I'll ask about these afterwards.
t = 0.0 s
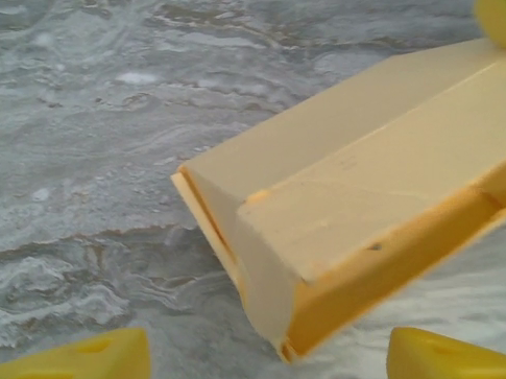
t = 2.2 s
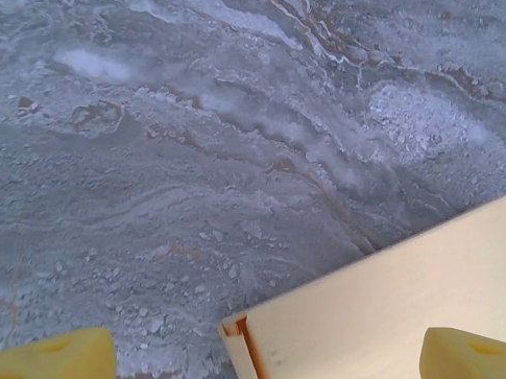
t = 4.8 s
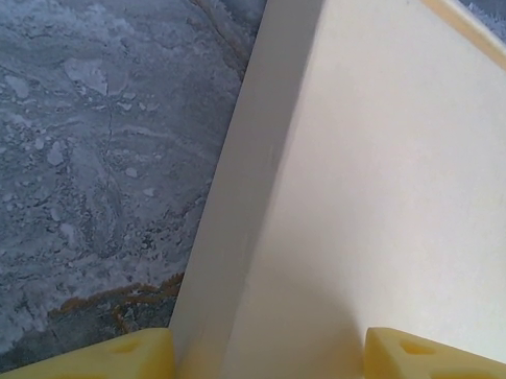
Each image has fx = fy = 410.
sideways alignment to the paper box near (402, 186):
3.3 cm to the right
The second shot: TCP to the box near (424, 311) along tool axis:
4.8 cm
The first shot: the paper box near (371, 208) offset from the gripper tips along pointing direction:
1.7 cm
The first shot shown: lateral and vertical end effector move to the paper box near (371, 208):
2.4 cm to the right, 2.8 cm up
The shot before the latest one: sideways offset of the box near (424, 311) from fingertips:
5.7 cm to the right
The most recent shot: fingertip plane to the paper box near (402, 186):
2.4 cm
